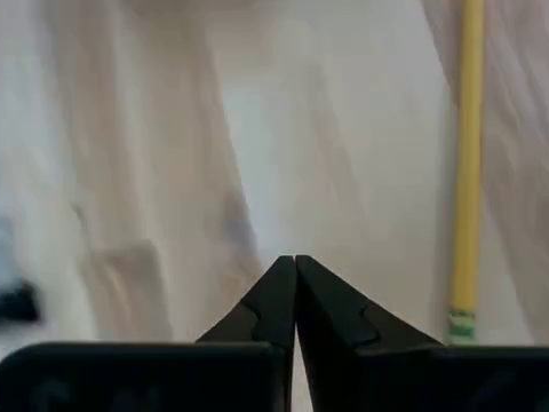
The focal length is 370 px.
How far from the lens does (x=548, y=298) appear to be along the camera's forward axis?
12.9cm

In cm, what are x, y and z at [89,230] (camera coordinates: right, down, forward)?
(-8.4, 1.1, 16.6)

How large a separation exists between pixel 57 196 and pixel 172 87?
75 mm

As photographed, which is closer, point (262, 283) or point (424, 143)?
point (262, 283)

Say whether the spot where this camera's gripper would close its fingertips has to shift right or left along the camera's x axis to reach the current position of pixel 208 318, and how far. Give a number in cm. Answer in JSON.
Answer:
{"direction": "left", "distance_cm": 3.3}

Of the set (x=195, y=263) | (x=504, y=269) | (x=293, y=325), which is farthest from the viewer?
(x=195, y=263)

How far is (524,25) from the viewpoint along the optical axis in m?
0.140

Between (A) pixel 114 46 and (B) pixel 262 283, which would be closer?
(B) pixel 262 283

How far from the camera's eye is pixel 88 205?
0.167 m

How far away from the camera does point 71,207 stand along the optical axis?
16.9 centimetres

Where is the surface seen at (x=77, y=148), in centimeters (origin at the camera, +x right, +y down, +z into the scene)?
(-9.3, -2.7, 17.2)

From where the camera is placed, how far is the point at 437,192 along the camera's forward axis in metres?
0.140

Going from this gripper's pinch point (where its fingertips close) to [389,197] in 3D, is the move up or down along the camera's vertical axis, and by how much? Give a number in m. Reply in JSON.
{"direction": "up", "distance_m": 0.023}

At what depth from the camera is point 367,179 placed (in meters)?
0.145

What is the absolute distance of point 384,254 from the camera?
14.1 cm

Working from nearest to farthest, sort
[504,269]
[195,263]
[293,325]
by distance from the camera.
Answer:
[293,325], [504,269], [195,263]

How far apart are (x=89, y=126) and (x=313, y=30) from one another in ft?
0.364

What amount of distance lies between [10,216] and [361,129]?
169 mm

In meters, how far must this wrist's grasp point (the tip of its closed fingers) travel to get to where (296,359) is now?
0.051

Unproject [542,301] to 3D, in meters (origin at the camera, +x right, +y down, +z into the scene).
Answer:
(0.092, 0.033, 0.129)

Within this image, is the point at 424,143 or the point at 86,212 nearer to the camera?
the point at 424,143

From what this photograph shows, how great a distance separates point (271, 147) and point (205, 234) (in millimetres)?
46

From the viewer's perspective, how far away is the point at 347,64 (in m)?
0.151

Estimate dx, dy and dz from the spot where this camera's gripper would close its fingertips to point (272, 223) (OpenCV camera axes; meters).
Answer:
(-0.007, -0.013, 0.040)

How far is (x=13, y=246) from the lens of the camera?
17.2cm

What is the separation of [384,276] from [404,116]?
0.203 ft

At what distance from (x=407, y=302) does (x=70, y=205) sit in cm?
15.2
